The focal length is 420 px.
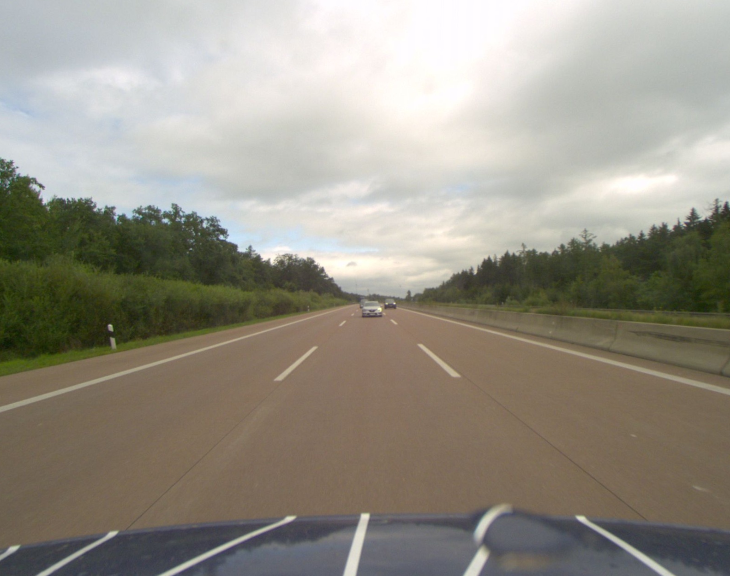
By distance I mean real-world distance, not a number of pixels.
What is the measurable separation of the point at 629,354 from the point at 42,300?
21041 millimetres

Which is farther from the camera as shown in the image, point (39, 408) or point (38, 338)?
point (38, 338)

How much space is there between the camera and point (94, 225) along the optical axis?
51.4 m

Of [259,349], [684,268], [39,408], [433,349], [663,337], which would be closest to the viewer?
[39,408]

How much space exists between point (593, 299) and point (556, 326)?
72472 millimetres

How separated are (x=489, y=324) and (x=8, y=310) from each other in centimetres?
2093

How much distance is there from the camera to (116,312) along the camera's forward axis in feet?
66.5

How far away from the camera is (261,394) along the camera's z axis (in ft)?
25.1

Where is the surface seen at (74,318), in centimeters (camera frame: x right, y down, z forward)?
(-1230, 132, 1780)

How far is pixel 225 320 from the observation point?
118 feet

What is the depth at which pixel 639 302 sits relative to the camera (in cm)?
6658

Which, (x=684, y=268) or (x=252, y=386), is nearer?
(x=252, y=386)

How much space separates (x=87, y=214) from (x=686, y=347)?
60157 mm

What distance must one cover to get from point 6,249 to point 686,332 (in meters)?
52.2

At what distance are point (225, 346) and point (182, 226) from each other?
65.7 meters

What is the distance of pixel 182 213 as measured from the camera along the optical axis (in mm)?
75763

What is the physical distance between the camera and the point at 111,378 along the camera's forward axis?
9.77 m

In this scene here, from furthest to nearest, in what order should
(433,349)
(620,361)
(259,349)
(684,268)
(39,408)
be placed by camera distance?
(684,268), (259,349), (433,349), (620,361), (39,408)

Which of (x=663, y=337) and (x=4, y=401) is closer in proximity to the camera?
(x=4, y=401)

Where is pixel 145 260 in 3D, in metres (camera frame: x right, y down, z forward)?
(-29.72, -3.63, 57.06)

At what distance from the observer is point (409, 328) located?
22706 millimetres

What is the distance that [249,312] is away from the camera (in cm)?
4162

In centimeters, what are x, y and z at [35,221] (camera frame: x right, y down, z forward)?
(-3241, -645, 4172)
